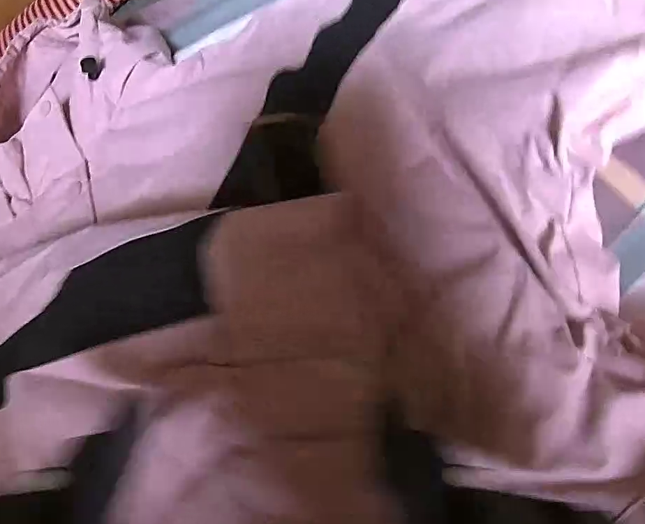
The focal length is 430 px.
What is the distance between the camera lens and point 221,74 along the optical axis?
0.271m

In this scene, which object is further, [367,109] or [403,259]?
[367,109]

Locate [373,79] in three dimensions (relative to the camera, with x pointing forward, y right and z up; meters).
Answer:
(0.188, 0.026, 0.085)

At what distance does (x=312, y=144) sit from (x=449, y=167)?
66 mm

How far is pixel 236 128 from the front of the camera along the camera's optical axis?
0.233 m

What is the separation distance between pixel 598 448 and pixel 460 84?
0.138m

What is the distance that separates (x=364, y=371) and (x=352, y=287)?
0.102ft

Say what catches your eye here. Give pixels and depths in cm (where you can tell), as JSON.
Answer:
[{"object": "garment", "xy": [508, 146], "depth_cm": 14.0}, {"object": "buttoned collar", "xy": [54, 111], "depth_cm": 30.5}, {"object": "plush toy", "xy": [40, 14]}, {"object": "black band", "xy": [96, 286]}]

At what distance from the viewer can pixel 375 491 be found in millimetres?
118

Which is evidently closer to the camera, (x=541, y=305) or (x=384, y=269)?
(x=541, y=305)

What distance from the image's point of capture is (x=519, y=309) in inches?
4.95

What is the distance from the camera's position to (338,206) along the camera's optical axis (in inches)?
6.72

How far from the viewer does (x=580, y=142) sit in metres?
0.123

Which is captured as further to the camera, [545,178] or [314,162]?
[314,162]

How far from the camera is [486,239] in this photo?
138 mm

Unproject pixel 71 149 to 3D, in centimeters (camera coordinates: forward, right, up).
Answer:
(30.4, -20.4, 9.7)

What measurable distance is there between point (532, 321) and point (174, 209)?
0.188 meters

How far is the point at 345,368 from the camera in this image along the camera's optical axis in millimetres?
143
